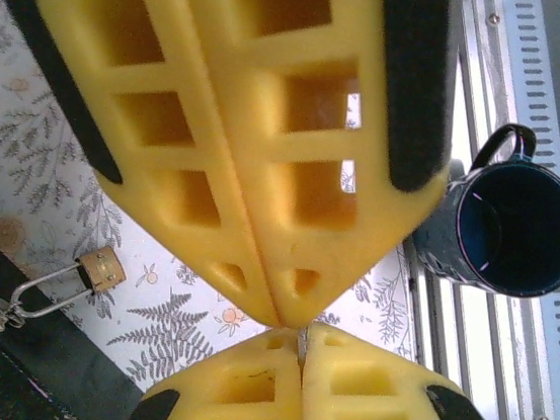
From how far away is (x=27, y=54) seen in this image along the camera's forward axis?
1.061 ft

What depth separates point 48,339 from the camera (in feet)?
0.85

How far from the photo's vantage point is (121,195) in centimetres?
6.2

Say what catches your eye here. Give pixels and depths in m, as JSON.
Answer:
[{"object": "tiny thin silvery key", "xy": [300, 339], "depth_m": 0.082}]

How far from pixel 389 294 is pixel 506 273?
0.09 m

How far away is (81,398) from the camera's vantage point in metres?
0.24

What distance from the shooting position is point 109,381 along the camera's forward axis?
281mm

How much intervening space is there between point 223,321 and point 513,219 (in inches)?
9.63

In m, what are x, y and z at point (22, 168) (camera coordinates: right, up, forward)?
(-0.202, 0.033, 0.315)

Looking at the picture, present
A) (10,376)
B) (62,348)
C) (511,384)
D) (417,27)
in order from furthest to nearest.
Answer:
(511,384), (62,348), (10,376), (417,27)

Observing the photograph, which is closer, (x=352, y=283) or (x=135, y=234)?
(x=352, y=283)

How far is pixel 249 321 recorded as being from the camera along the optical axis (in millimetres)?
314

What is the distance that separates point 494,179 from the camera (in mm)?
280

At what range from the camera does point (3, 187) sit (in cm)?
31.3

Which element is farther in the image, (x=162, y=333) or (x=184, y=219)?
(x=162, y=333)

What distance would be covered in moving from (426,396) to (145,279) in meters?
0.28

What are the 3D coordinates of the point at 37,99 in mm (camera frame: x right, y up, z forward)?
(-195, 89, 321)

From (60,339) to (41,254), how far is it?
74 mm
